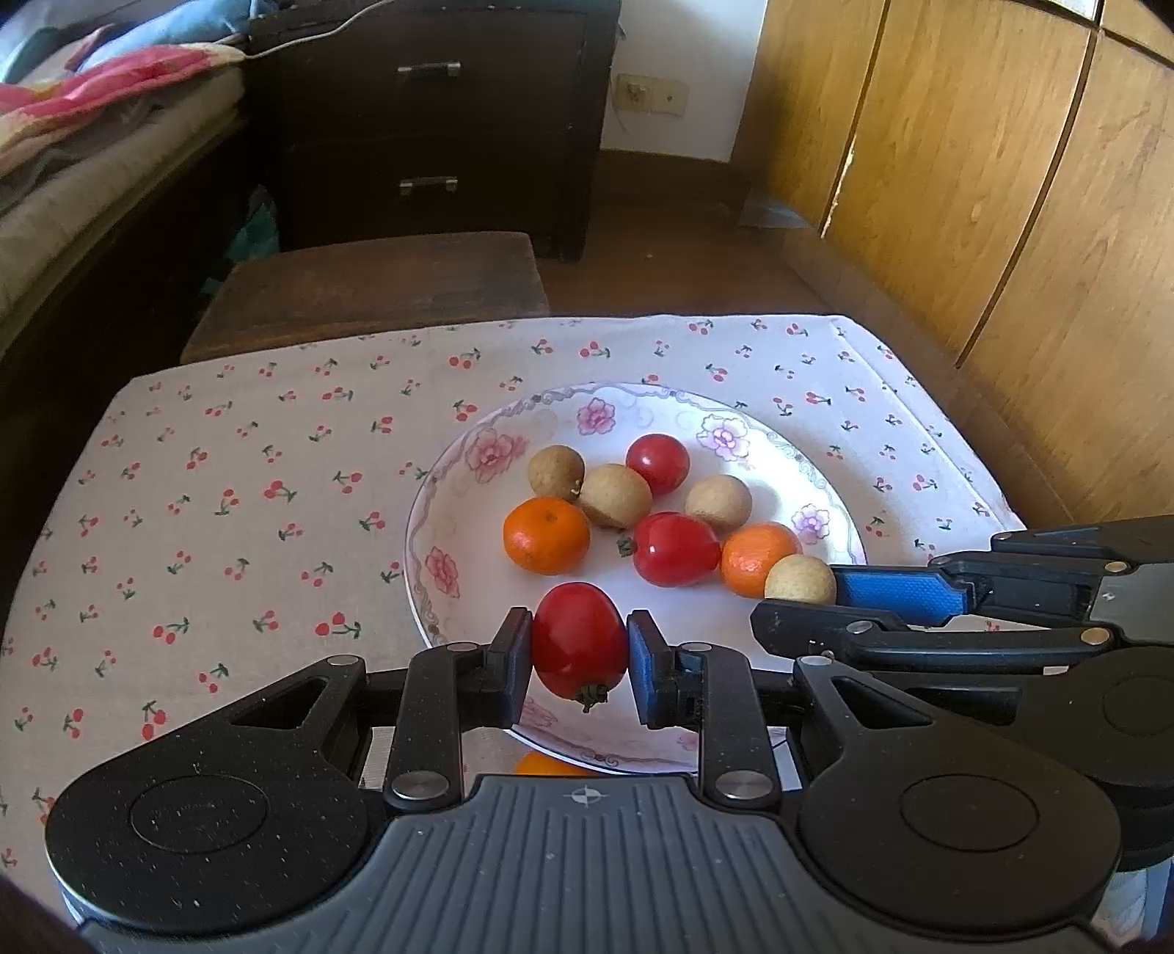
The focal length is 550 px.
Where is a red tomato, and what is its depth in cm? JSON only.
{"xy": [578, 641], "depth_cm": 14.0}
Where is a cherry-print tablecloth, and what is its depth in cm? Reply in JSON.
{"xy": [221, 478], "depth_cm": 24.0}
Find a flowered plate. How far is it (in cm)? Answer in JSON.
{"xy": [441, 580], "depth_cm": 19.4}
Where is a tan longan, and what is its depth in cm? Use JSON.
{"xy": [800, 580], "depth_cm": 16.6}
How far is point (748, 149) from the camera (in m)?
1.069
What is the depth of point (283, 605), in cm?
20.0
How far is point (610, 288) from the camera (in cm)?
87.7
